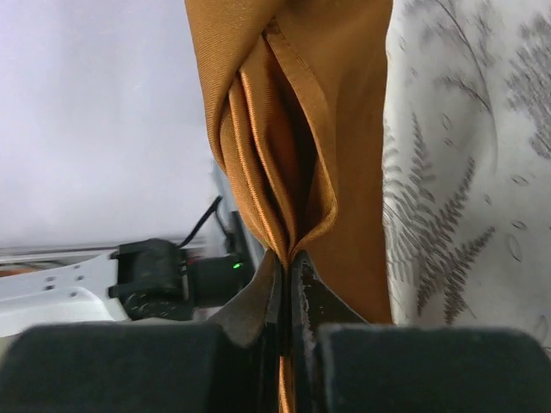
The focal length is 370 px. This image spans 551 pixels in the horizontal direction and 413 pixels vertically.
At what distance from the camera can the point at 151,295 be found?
1.375 ft

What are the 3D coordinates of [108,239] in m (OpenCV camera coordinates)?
(-0.340, 0.068, 0.769)

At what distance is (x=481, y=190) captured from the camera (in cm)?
13.8

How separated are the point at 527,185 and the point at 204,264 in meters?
0.39

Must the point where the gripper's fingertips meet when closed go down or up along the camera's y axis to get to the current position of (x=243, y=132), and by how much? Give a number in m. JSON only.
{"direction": "up", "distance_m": 0.044}

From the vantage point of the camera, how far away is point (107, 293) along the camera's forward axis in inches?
16.23

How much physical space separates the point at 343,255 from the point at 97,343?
0.12 metres

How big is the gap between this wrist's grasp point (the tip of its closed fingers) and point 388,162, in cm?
8.4

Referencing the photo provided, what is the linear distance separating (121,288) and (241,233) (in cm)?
18.6

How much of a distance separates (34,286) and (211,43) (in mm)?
406

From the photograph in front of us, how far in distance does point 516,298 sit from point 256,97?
0.364ft

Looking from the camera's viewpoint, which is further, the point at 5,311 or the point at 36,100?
the point at 36,100

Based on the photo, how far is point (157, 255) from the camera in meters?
0.44

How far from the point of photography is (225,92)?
4.80 inches

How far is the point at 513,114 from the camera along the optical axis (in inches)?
4.87

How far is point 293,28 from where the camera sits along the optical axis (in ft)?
0.40

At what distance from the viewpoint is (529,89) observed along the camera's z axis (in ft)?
0.39

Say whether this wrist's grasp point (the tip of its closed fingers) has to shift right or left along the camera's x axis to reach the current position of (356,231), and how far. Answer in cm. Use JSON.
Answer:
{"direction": "right", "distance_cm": 2.8}

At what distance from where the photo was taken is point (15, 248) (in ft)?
2.37

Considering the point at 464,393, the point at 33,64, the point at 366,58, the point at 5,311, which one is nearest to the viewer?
the point at 464,393

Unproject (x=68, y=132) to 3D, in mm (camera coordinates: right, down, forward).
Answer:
(-333, -119, 611)

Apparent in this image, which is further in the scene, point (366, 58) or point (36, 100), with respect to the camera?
point (36, 100)

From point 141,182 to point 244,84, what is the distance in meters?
0.64

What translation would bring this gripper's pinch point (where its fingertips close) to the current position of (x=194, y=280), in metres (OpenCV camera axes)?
(-0.100, 0.067, 0.292)

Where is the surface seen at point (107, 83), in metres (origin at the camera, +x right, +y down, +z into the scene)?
(-0.256, -0.187, 0.577)

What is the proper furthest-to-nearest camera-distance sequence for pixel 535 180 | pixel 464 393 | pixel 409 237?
1. pixel 409 237
2. pixel 535 180
3. pixel 464 393
